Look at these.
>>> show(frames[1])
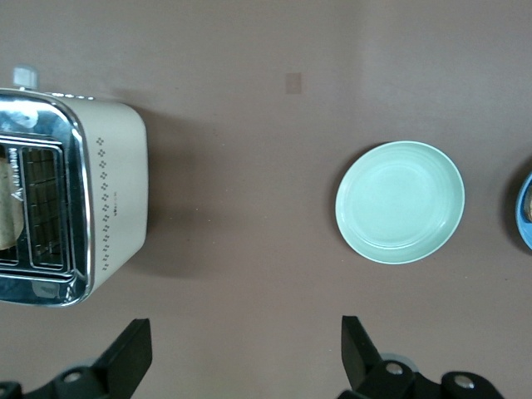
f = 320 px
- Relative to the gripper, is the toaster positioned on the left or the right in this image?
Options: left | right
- left
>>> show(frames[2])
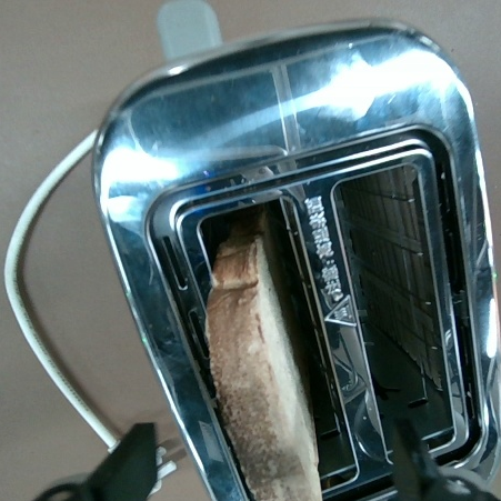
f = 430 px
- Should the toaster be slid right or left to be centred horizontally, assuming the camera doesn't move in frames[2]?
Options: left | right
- left
